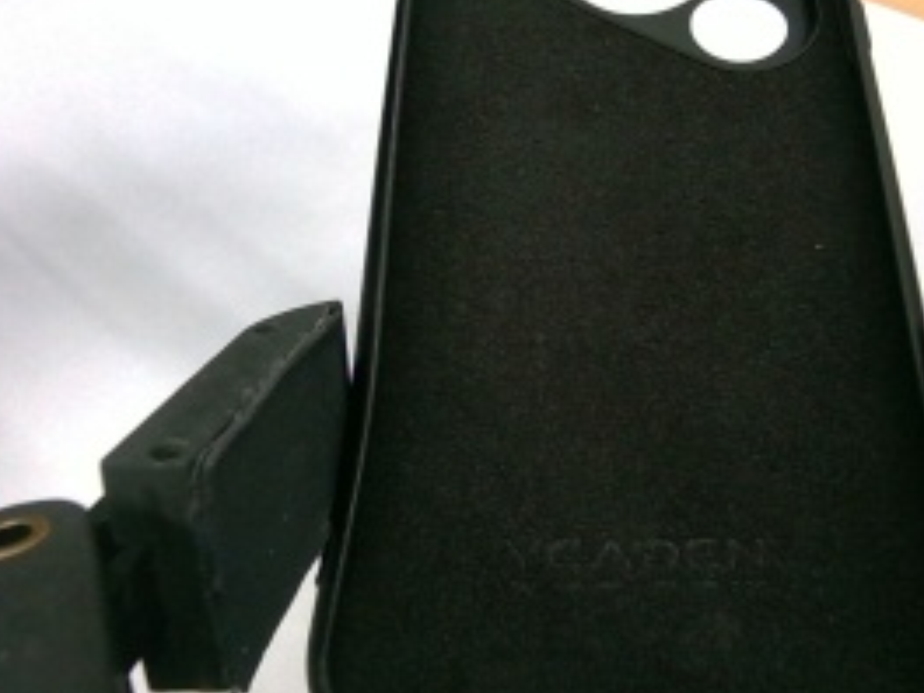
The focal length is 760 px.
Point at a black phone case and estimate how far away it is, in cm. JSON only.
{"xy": [652, 530], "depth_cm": 8.5}
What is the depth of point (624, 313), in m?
0.095
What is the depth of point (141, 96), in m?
0.324
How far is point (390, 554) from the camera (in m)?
0.084
